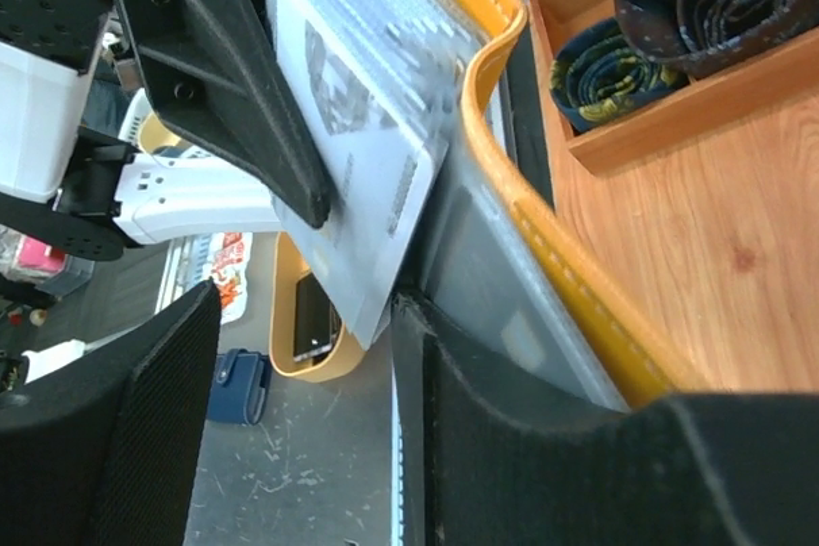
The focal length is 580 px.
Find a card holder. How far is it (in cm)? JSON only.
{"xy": [241, 377], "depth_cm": 63.1}
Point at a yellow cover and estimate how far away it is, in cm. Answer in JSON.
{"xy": [648, 369], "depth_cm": 8.5}
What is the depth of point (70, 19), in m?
0.270
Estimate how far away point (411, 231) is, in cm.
11.0
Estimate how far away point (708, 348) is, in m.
0.354
